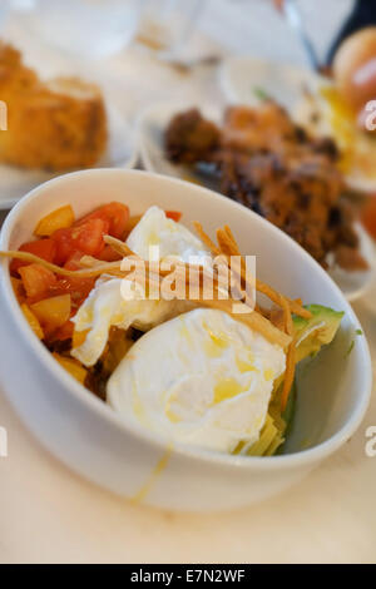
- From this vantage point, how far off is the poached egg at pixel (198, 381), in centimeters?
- Along the camera's viewing axis, the poached egg at pixel (198, 381) is 35.3 cm out.
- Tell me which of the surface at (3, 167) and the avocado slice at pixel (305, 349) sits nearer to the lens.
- For the surface at (3, 167) versus the avocado slice at pixel (305, 349), closer to the camera is the avocado slice at pixel (305, 349).
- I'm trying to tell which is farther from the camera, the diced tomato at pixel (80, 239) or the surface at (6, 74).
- Of the diced tomato at pixel (80, 239) and the surface at (6, 74), the more remote from the camera is the surface at (6, 74).
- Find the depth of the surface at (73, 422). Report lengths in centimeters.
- The surface at (73, 422) lies at roughly 33.3 cm from the camera.
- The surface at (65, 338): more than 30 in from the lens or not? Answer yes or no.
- No
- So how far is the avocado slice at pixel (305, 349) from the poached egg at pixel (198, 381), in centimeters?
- As the crow flies, the avocado slice at pixel (305, 349) to the poached egg at pixel (198, 381) is 7.1 cm.
